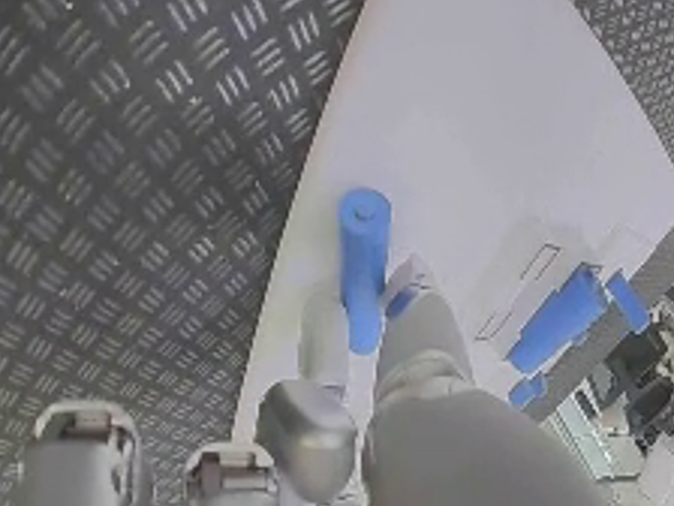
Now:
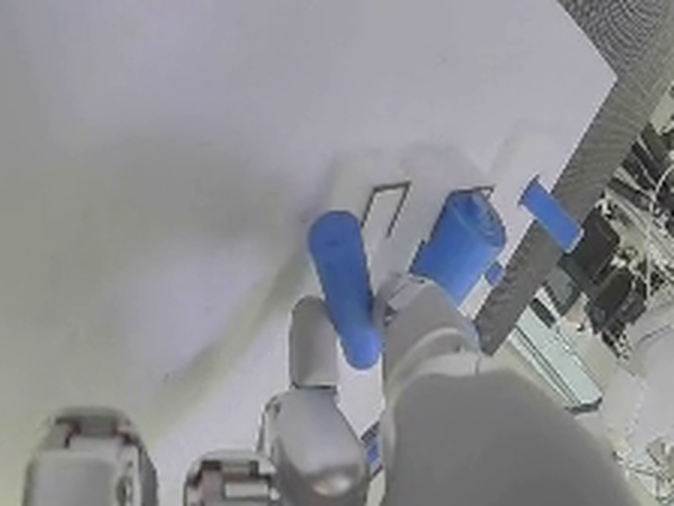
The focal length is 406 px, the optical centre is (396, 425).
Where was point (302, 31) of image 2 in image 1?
[538, 138]
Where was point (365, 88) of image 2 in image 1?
[551, 179]
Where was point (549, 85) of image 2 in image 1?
[644, 202]
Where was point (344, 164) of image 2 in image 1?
[526, 222]
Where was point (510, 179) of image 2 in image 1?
[607, 265]
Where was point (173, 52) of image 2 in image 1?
[489, 125]
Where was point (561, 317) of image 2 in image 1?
[600, 413]
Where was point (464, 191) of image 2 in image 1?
[585, 264]
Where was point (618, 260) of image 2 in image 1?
[662, 368]
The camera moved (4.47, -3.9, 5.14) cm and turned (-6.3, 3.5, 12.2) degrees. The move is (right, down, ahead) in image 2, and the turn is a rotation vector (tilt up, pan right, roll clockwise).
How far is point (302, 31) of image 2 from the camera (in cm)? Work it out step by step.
Same point in image 1: (538, 138)
Lens distortion: too large to triangulate
Estimated depth: about 7.1 cm
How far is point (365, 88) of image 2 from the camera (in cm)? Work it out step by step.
Same point in image 1: (551, 179)
Lens distortion: too large to triangulate
Estimated depth: about 9.6 cm
